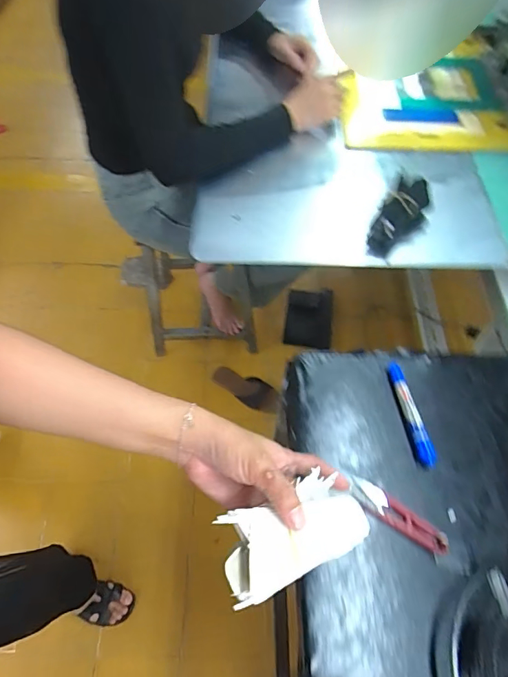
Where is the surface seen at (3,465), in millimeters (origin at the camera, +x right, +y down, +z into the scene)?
(-697, 353, 1213)

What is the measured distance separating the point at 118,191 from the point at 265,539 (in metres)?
0.786

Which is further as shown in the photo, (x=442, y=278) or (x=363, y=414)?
(x=442, y=278)

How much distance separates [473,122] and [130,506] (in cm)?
121.6

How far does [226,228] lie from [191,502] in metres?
0.793

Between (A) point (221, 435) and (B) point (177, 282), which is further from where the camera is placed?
(B) point (177, 282)

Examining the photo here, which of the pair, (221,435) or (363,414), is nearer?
(221,435)

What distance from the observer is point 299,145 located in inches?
30.39

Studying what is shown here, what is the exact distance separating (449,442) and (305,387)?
7.76 inches

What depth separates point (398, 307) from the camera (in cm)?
147.4

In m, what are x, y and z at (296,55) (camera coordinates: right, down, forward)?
(0.078, -0.520, 0.802)

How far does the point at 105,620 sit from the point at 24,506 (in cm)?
37.5

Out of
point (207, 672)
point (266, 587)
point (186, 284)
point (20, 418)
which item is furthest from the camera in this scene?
point (186, 284)

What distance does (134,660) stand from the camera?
103.5 centimetres

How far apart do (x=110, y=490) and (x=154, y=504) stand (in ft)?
0.432

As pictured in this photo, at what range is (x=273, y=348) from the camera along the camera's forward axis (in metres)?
1.436

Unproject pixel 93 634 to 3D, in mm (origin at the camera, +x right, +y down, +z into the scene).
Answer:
(-389, 721, 1062)

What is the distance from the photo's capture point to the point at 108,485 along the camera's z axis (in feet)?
4.078

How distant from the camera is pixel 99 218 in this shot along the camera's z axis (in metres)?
1.730

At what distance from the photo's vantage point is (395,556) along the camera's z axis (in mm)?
491

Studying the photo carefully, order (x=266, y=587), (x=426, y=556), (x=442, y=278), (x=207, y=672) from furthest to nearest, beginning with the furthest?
(x=442, y=278)
(x=207, y=672)
(x=426, y=556)
(x=266, y=587)

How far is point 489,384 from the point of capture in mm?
600

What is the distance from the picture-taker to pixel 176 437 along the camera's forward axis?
1.182ft
